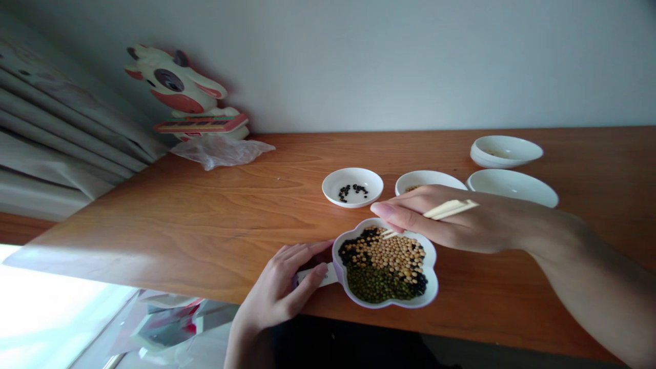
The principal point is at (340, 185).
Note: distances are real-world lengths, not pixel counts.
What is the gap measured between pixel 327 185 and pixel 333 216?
0.274 feet

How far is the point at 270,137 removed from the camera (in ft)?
1.921

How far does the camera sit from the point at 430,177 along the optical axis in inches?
11.65

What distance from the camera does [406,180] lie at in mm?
300

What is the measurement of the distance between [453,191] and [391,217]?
0.067m

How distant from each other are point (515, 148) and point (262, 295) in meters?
0.592

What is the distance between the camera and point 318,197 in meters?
0.360

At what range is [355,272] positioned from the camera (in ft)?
0.746

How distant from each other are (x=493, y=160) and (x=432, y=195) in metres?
0.344

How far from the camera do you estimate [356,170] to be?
13.01 inches

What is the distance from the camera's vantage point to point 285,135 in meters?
0.586

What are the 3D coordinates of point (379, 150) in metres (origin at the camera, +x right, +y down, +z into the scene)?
(0.115, -0.136, 0.466)

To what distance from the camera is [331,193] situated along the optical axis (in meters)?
0.332

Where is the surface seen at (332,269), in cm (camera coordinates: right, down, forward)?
(-1.1, 15.2, 21.6)

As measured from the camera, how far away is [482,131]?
49.0 cm

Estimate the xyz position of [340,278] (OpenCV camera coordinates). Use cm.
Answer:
(0.0, 16.2, 20.8)

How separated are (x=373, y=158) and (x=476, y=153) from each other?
23.3 centimetres

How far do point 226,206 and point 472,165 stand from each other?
1.975ft
